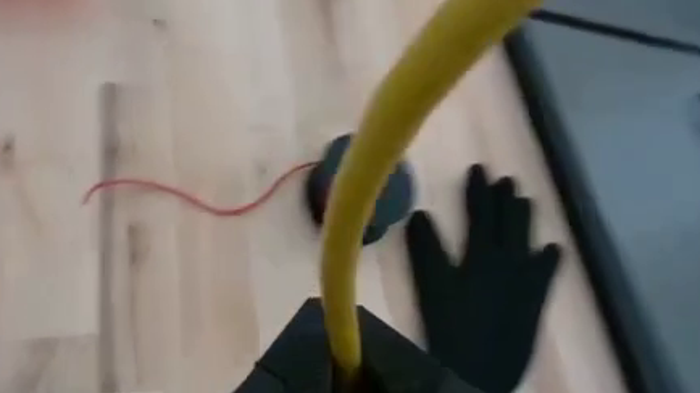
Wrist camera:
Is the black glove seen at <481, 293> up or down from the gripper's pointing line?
Down
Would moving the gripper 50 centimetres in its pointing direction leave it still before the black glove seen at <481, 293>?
No
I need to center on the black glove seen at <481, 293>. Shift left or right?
Right
